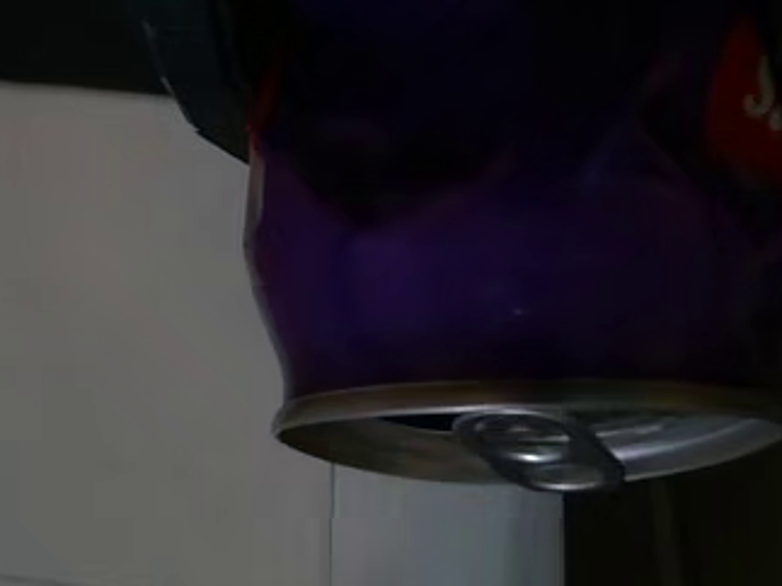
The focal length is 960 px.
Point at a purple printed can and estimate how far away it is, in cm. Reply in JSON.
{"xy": [521, 240], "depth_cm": 6.9}
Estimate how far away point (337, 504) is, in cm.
80.6
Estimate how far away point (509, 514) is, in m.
0.78
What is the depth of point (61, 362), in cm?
79.7
